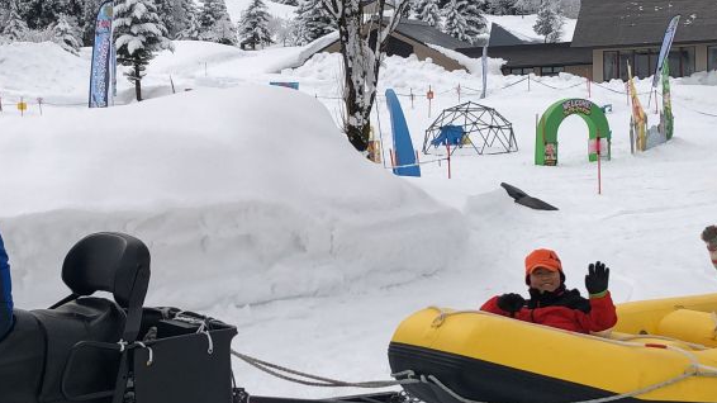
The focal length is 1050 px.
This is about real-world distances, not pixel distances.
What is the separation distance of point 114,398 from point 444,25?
64203 mm

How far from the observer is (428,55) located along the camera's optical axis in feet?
164

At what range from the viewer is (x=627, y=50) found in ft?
148

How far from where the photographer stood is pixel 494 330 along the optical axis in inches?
199

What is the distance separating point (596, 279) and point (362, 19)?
856 cm

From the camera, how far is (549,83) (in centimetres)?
3735

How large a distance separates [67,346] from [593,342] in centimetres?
248

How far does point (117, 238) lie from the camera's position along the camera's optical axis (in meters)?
4.40

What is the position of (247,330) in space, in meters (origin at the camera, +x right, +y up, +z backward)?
(-0.83, -0.96, -7.85)

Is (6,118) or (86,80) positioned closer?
(6,118)

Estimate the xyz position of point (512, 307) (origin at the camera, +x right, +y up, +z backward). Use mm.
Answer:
(869, -598, -5916)

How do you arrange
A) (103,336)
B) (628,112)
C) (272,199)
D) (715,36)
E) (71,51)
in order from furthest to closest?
(71,51) → (715,36) → (628,112) → (272,199) → (103,336)

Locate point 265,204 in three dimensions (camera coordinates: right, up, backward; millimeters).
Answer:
(-752, -30, -8555)

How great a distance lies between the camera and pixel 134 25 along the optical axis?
46923mm

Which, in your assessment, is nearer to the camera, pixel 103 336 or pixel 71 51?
pixel 103 336

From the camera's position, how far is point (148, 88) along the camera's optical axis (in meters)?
47.3

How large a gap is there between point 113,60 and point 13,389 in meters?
23.6

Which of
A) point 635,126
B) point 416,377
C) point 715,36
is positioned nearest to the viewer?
point 416,377

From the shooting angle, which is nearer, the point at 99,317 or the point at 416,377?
the point at 99,317

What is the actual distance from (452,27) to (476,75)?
23.5 meters

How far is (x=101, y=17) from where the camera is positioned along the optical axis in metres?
26.8

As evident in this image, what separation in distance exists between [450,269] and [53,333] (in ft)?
20.4

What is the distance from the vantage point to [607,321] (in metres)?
5.87
